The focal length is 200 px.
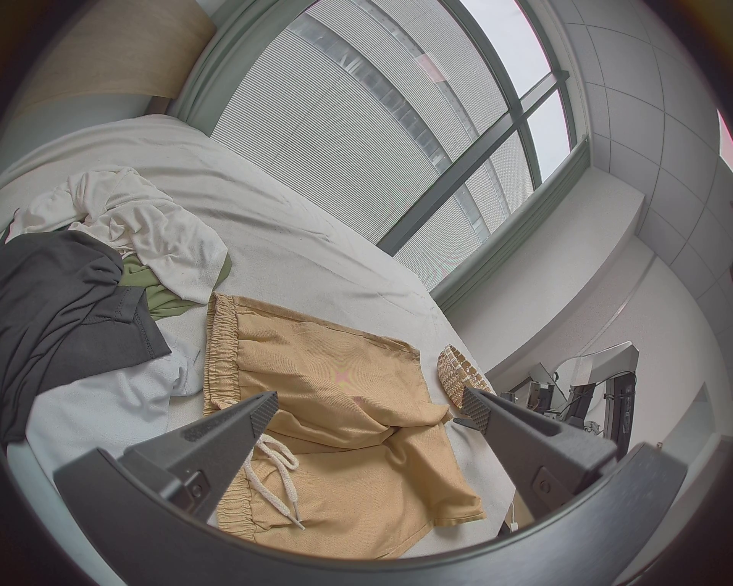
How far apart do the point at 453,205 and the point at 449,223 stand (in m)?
0.148

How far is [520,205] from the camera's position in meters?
1.494

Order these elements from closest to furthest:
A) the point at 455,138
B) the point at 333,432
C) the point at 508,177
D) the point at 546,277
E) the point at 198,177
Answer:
the point at 333,432 → the point at 198,177 → the point at 455,138 → the point at 508,177 → the point at 546,277

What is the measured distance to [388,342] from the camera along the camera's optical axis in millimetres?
445

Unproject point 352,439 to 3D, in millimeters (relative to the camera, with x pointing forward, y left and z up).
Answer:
(186, 15, -159)

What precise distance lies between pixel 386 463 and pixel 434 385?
294 millimetres

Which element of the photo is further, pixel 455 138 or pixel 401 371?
pixel 455 138

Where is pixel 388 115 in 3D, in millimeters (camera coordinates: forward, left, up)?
(891, -129, 1017)

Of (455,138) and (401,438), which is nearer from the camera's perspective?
(401,438)

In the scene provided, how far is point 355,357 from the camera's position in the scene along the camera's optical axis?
0.335m

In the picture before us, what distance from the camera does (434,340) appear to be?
75.4 cm

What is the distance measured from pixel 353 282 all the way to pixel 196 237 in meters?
0.426

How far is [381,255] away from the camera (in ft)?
3.967

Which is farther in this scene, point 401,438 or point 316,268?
point 316,268

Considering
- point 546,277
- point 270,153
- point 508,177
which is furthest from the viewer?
point 546,277

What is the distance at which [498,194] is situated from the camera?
1377 millimetres

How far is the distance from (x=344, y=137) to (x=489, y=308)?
1.992 m

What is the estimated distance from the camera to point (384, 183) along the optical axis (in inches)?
46.95

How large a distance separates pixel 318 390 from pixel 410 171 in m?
1.386

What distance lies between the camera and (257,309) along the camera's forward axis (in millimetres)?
265

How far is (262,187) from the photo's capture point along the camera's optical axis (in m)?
0.638

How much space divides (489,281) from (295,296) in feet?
7.059

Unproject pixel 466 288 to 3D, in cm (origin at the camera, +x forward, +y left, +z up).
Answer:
(193.3, -104.0, 5.2)
